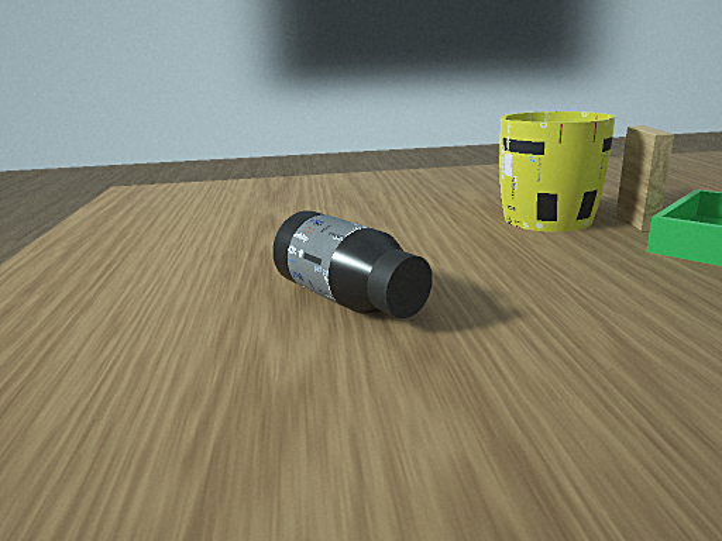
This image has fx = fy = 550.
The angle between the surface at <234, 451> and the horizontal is 0 degrees.
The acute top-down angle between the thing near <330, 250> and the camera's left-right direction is 50 degrees.
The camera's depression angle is 21 degrees.
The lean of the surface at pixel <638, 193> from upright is 0 degrees.
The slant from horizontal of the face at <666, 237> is 90 degrees.
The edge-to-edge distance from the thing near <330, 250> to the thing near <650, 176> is 20.1 cm.
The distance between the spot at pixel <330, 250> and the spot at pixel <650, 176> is 24.1 cm.
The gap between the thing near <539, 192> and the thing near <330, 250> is 14.6 cm.
